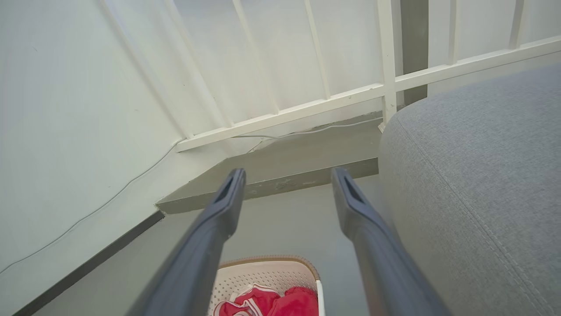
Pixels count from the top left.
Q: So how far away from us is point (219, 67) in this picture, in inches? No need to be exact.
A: 37
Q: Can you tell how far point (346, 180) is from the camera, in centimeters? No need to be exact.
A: 10
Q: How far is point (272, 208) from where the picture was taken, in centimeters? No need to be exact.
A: 76
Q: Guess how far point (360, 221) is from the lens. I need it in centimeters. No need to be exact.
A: 8
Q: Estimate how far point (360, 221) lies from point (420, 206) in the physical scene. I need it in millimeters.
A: 275
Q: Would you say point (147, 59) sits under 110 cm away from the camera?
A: yep
